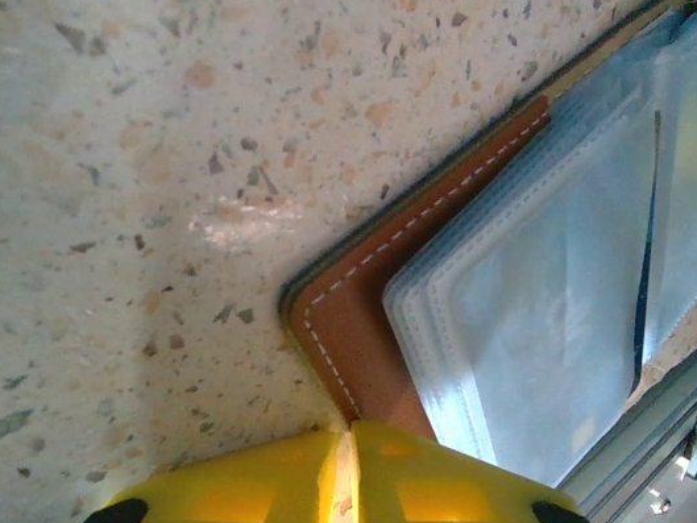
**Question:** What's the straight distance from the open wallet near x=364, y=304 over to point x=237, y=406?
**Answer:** 0.024 m.

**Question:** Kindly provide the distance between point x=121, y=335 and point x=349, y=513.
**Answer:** 0.067 m.

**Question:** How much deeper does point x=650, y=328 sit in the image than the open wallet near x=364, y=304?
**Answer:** 0.058 m.

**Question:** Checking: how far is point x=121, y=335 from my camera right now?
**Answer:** 0.059 m.

